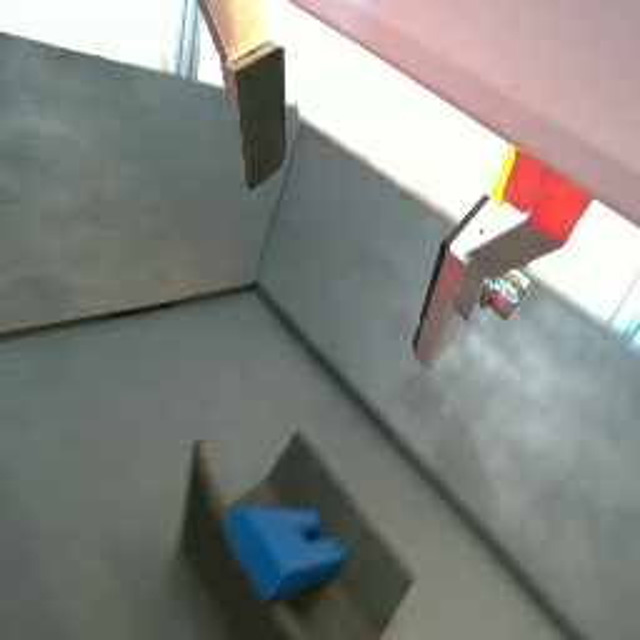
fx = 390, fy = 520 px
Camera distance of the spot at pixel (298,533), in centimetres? 24.1
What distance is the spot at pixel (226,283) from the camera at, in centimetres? 49.0
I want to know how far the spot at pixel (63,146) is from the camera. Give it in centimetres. 37.8
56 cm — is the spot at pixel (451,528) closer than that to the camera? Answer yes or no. Yes.
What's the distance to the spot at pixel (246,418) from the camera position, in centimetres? 36.6
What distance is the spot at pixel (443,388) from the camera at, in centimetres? 40.6
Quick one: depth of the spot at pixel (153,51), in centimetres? 93.1
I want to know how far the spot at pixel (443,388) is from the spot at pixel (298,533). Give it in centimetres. 22.5
